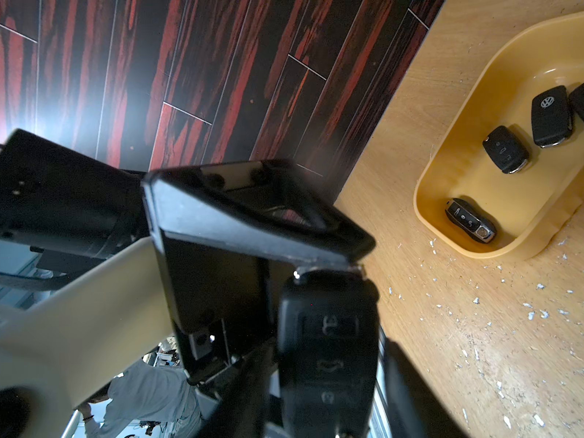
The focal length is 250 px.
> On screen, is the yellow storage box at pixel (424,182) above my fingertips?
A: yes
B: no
A
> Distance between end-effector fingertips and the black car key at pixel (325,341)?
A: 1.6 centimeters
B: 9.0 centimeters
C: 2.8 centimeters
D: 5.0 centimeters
A
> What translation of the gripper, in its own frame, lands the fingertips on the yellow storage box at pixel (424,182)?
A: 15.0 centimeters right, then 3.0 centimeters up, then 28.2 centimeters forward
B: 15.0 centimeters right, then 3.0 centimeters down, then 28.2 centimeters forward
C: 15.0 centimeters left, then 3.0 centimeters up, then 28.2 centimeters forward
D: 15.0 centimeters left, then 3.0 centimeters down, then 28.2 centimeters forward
B
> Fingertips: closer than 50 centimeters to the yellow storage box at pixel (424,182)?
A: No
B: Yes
B
